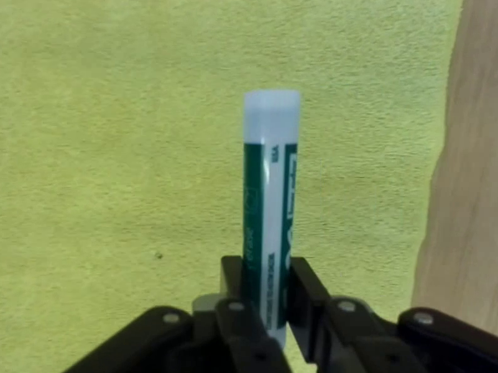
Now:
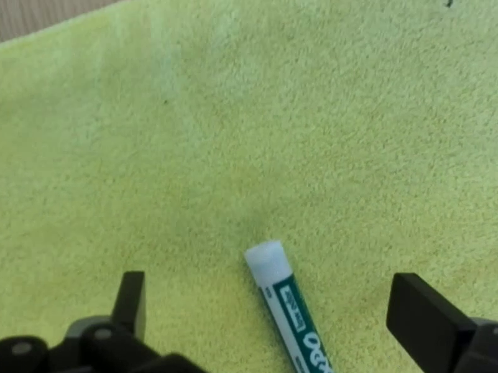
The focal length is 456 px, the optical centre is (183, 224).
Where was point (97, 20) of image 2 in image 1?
out of view
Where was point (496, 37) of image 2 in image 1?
out of view
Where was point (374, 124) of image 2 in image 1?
[298, 17]
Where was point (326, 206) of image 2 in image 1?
[227, 77]
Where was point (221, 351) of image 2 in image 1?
[92, 171]
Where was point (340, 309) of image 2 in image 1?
[207, 174]
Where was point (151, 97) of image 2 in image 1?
out of view
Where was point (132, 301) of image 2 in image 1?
on the gripper
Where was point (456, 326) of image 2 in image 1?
on the gripper
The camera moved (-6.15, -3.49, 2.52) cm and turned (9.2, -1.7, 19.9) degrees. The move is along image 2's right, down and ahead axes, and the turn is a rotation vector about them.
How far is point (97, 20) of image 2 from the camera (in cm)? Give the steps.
Same point in image 1: out of view, so can't triangulate
Estimated depth ≈ 21.7 cm
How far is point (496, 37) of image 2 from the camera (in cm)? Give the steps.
Same point in image 1: out of view, so can't triangulate
Estimated depth ≈ 23.1 cm
